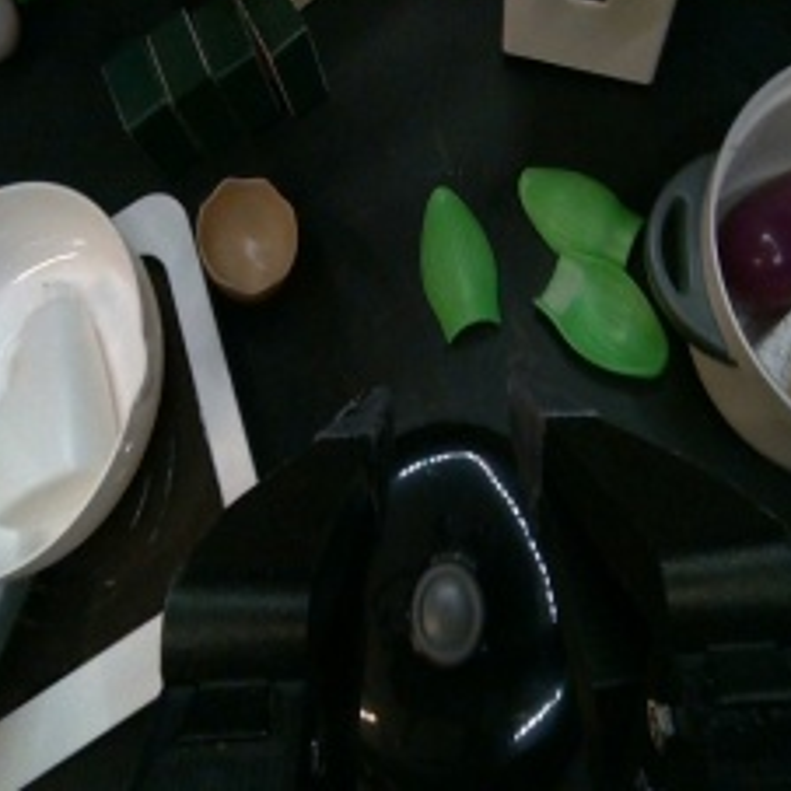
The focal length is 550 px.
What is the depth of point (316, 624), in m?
0.07
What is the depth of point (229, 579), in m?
0.07
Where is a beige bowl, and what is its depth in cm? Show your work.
Location: (246, 236)
Endpoints: (197, 239), (295, 239)
Span in pixels = 295 - 197 = 98 px
True span ~ 4.4 cm
Depth = focal length * true span / span in pixels = 550 * 4.4 / 98 = 24.7 cm
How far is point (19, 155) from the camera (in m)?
0.32
